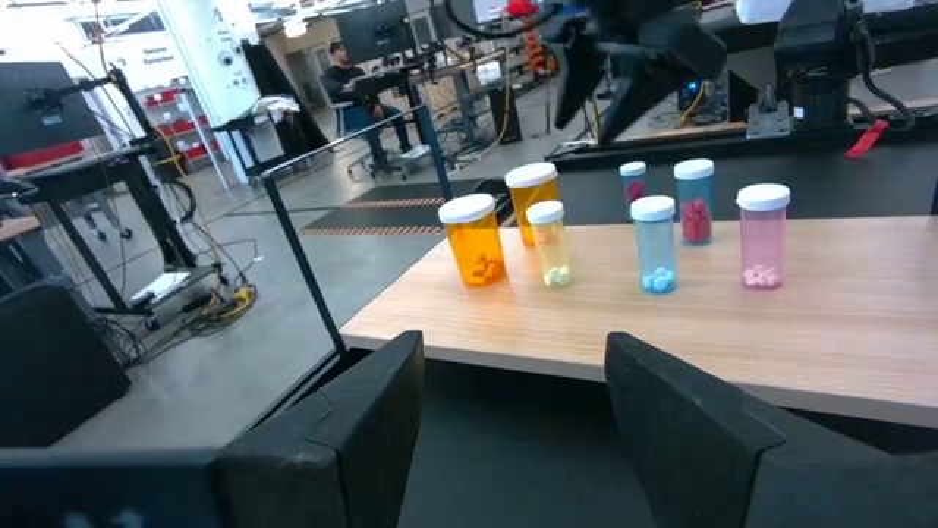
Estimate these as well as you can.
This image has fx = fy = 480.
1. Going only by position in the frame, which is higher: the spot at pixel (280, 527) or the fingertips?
the fingertips
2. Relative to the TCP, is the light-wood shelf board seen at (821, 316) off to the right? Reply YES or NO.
YES
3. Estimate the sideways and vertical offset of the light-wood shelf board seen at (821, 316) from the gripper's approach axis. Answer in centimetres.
right by 18.1 centimetres; down by 5.8 centimetres
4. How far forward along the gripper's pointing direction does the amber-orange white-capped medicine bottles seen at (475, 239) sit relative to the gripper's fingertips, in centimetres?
26.9 centimetres
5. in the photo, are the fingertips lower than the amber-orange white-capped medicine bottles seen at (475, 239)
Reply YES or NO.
YES
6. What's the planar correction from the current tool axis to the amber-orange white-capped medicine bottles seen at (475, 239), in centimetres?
left by 0.9 centimetres; down by 5.3 centimetres
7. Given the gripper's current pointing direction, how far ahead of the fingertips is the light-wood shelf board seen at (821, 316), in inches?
5.5 inches
